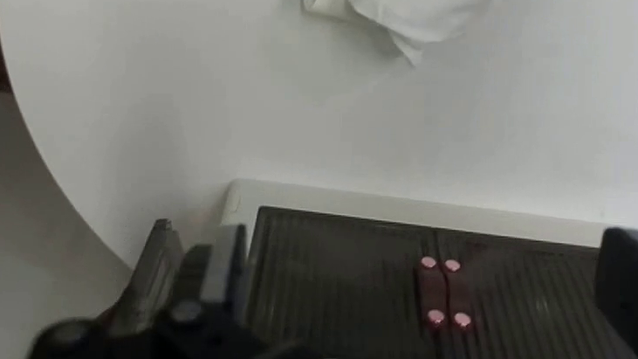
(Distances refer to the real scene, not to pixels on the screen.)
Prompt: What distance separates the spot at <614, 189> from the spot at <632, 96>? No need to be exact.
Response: 12 cm

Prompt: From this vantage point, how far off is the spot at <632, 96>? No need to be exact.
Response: 67 cm

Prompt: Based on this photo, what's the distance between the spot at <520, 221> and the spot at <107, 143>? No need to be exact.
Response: 49 cm

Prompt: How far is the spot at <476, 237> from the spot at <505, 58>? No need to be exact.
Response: 20 cm

